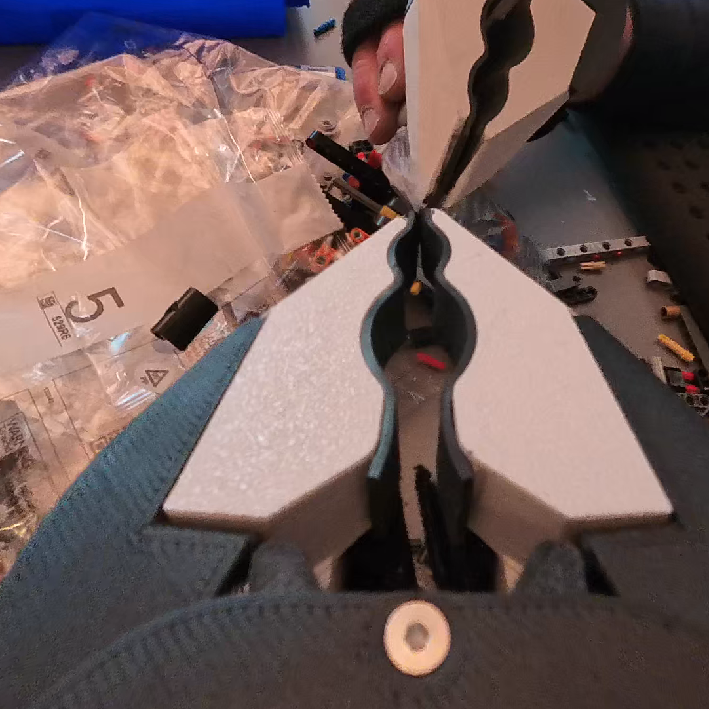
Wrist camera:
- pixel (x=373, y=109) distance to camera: 0.193 m.
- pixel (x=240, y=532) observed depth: 0.069 m.
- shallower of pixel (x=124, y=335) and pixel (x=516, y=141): Pixel (x=516, y=141).
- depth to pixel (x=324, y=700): 0.052 m.
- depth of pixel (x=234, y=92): 0.323 m.
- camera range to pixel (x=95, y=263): 0.242 m.
